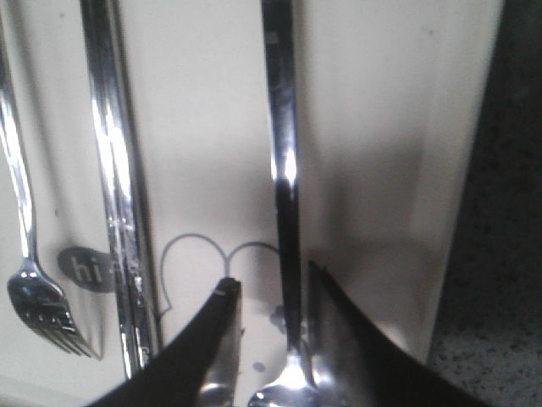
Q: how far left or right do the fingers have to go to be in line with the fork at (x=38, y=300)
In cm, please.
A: 8.4cm left
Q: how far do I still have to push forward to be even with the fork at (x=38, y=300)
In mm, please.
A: 27mm
